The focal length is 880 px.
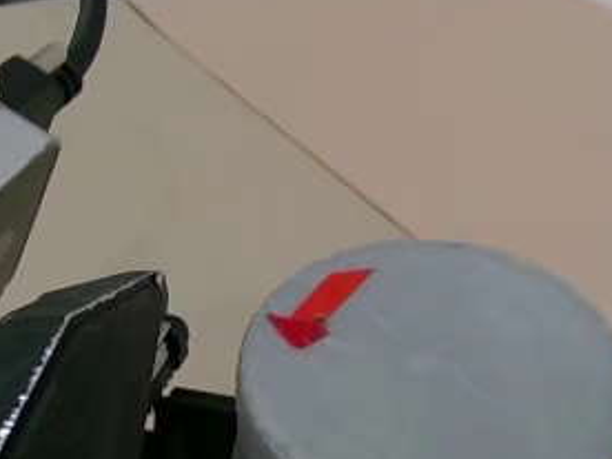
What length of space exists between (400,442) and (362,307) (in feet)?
0.053

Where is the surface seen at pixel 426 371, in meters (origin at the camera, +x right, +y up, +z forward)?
(0.012, -0.014, 0.089)

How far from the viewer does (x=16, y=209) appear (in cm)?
13.0

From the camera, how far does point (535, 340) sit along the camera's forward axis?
0.095 m

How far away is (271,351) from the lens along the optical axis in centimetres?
8.9

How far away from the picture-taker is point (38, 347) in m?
0.074

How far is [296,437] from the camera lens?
0.083 meters

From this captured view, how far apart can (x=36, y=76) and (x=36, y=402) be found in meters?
0.096

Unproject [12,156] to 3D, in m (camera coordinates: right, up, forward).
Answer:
(-0.040, 0.010, 0.124)

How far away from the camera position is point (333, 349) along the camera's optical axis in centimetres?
8.9

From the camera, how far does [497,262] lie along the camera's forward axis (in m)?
0.102

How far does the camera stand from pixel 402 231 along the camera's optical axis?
43.6cm

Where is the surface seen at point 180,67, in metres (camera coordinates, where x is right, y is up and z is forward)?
(-0.082, 0.108, 0.588)

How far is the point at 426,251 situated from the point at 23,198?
62 mm

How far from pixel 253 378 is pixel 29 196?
0.198 feet

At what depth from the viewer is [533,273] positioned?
10.2cm
